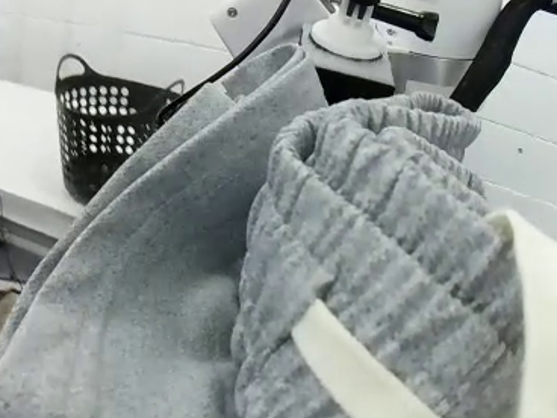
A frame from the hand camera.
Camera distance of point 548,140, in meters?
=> Approximately 1.545 m
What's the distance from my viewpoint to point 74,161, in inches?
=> Approximately 36.0 in
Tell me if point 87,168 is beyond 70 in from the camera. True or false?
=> False
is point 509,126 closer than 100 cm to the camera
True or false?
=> False
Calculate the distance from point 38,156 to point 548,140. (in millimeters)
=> Approximately 1425 mm
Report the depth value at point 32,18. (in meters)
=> Approximately 1.805 m
